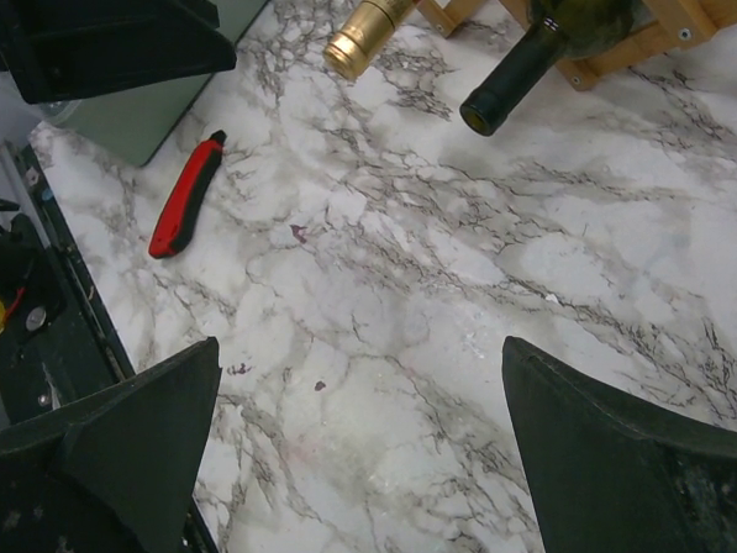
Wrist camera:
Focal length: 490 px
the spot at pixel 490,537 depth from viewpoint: 30 centimeters.
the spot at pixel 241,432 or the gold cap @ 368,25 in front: The gold cap @ 368,25.
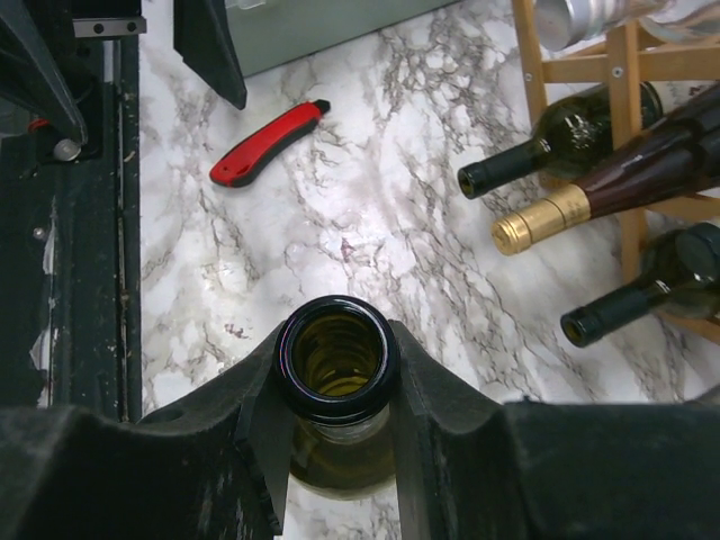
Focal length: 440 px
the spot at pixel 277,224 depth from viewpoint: 46 centimeters.
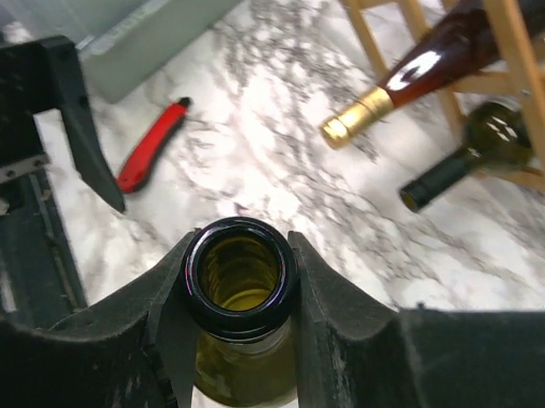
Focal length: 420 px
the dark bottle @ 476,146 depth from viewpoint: 39 centimeters.
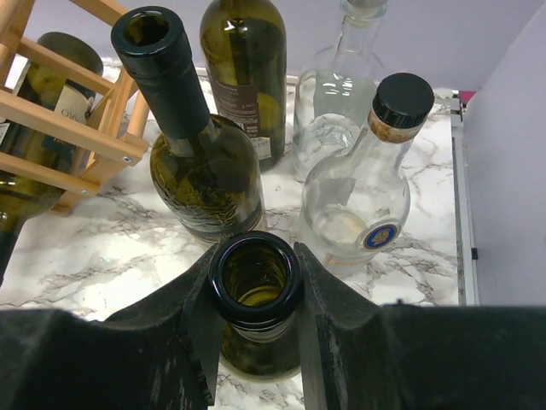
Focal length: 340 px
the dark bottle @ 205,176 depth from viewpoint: 21 centimeters.
